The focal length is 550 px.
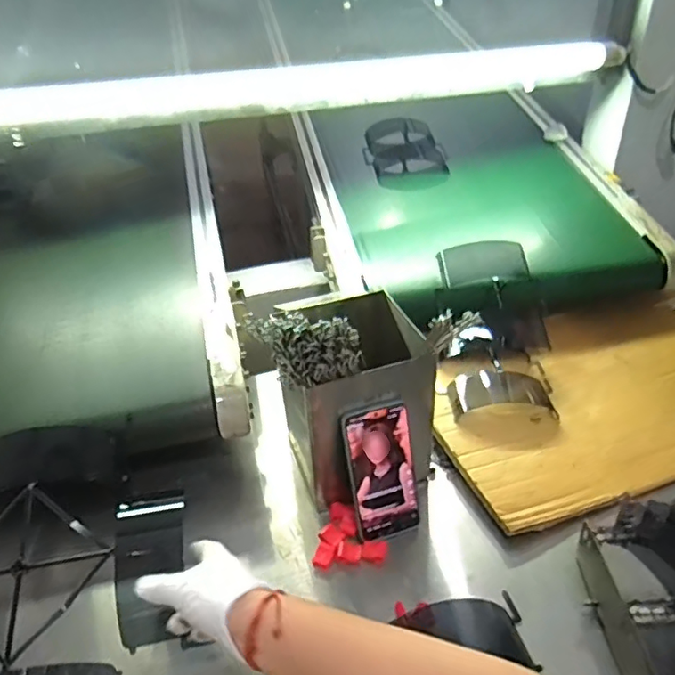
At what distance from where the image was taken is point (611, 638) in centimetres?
52.8

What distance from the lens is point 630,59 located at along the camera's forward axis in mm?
1023

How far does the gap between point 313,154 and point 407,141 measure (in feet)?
0.65

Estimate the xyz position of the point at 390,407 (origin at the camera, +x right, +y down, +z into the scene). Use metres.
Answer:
(0.058, 0.077, 0.610)

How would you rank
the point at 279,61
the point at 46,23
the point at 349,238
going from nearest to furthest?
the point at 349,238, the point at 279,61, the point at 46,23

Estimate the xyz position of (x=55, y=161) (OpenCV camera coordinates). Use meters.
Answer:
(-0.539, -0.336, 1.059)

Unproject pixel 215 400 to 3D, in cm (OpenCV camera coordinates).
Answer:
(-15.2, 7.8, 69.2)

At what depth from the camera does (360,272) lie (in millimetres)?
908

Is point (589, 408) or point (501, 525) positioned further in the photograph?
point (589, 408)

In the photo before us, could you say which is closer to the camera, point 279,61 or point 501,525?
point 501,525

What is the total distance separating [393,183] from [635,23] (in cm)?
50.4

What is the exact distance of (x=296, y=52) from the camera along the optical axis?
2579 millimetres

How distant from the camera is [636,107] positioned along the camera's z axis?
106.4cm

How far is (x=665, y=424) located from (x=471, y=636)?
0.44m

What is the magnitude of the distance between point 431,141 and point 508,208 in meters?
0.26

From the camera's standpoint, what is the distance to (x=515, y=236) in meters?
1.01

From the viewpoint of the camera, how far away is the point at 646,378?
2.790ft

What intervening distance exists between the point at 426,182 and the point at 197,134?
0.49 meters

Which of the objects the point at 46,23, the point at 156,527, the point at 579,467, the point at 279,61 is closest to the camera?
the point at 156,527

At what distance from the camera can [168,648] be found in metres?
0.58

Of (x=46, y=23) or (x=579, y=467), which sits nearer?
(x=579, y=467)

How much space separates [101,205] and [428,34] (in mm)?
1606

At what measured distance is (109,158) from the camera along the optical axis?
1.09 meters
